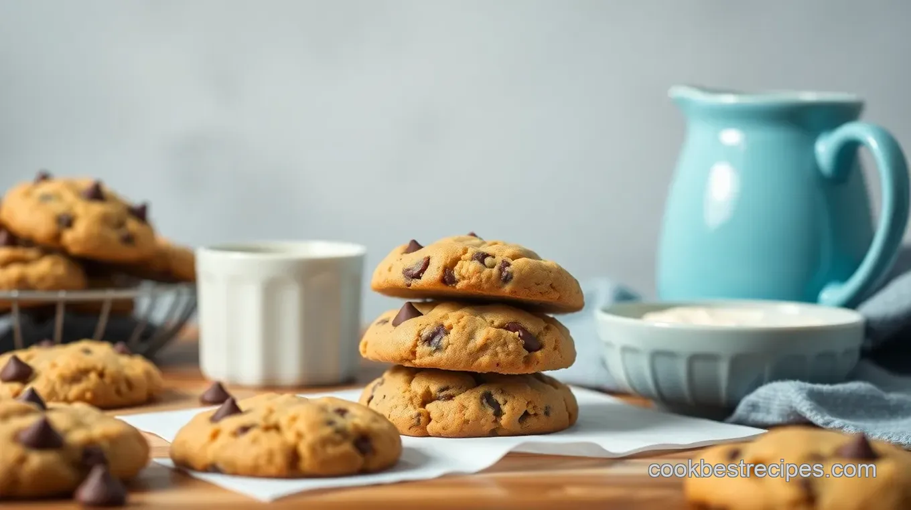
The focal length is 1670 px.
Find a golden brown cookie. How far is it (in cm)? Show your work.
Position in the image: (287, 439)
Edges: (174, 439), (400, 437)
Apparent size = √((400 − 174)² + (439 − 437)²) = 226 px
Physical size ≈ 7.4 cm
Depth = focal length × physical size / apparent size = 1670 × 7.4 / 226 = 54.7 cm
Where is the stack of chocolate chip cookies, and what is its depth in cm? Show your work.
Position in the image: (472, 340)
Edges: (372, 287), (569, 365)
Apparent size = √((569 − 372)² + (365 − 287)²) = 212 px
Physical size ≈ 7.6 cm
Depth = focal length × physical size / apparent size = 1670 × 7.6 / 212 = 59.9 cm
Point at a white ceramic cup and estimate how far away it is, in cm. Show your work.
Position in the image: (280, 312)
Edges: (199, 318), (360, 306)
Apparent size = √((360 − 199)² + (318 − 306)²) = 161 px
Physical size ≈ 7.2 cm
Depth = focal length × physical size / apparent size = 1670 × 7.2 / 161 = 74.7 cm
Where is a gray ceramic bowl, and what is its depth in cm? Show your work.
Position in the image: (725, 351)
Edges: (605, 359), (860, 345)
Apparent size = √((860 − 605)² + (359 − 345)²) = 255 px
Physical size ≈ 10.0 cm
Depth = focal length × physical size / apparent size = 1670 × 10.0 / 255 = 65.5 cm
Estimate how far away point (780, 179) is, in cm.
74.0
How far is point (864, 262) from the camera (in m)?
0.723
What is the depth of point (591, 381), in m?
0.733
